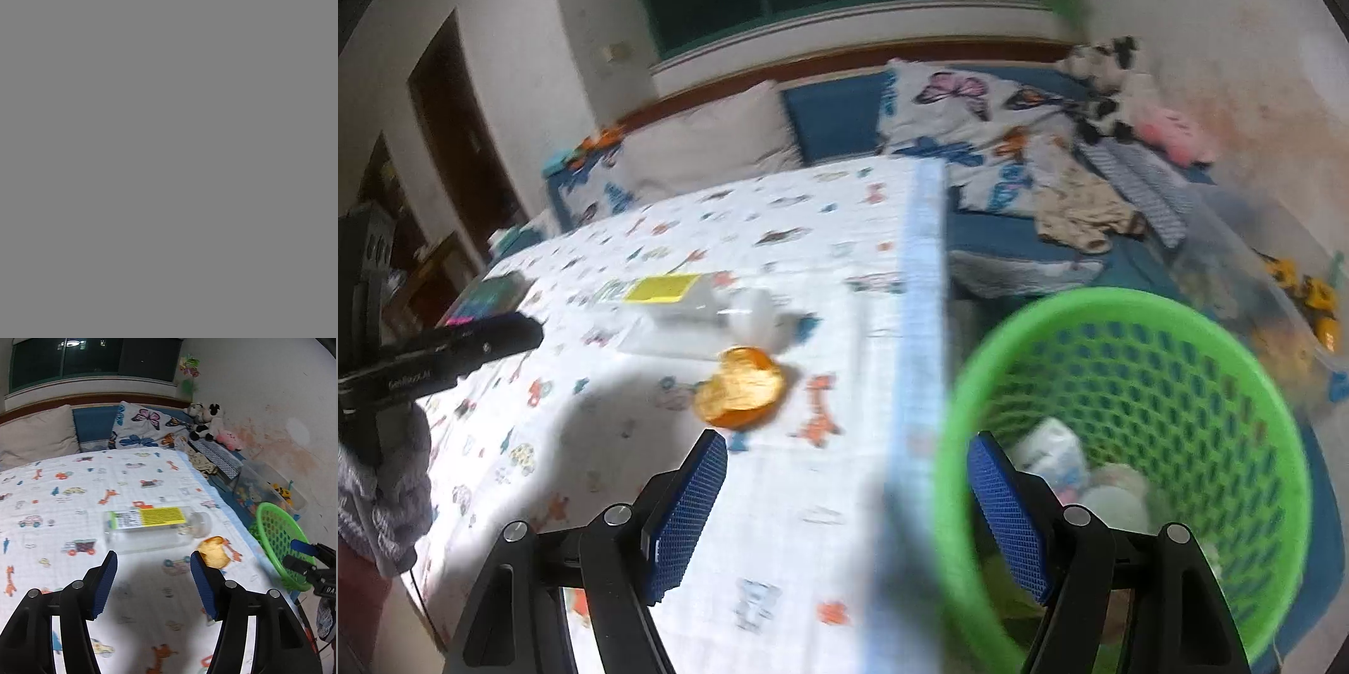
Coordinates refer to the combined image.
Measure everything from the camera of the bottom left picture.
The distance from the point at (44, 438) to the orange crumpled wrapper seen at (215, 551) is 105.0 cm.
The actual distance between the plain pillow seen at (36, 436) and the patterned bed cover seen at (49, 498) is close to 79.1 cm.
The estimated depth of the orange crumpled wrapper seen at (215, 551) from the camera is 23.3 cm.
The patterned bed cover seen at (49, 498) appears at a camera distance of 25.5 cm.
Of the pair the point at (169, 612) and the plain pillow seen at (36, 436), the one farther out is the plain pillow seen at (36, 436).
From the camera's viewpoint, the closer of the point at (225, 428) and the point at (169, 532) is the point at (169, 532).
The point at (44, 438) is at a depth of 68.8 cm.
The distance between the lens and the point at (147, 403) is 125.7 cm.
